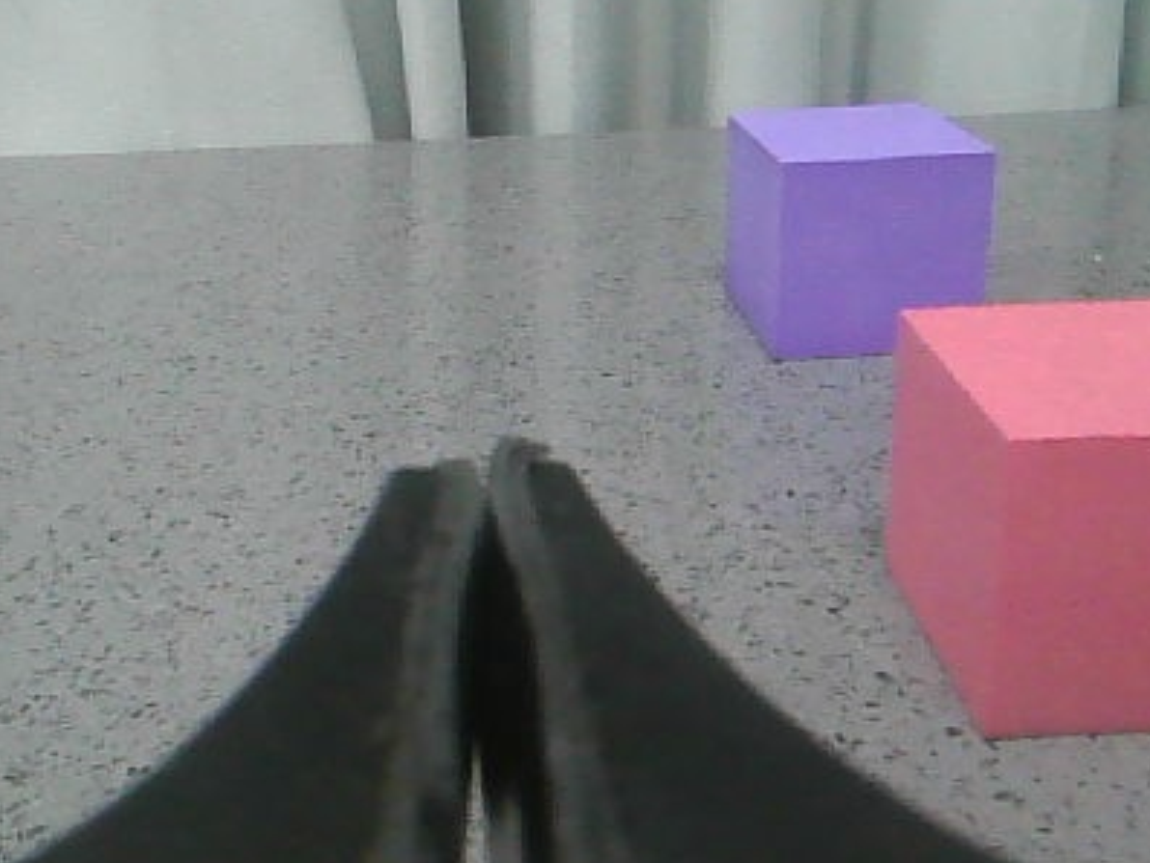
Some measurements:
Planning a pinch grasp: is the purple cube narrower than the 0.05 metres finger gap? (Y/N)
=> N
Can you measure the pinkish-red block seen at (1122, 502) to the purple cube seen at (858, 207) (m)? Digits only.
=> 0.166
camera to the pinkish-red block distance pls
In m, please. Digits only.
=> 0.236
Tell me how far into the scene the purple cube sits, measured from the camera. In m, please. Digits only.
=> 0.395
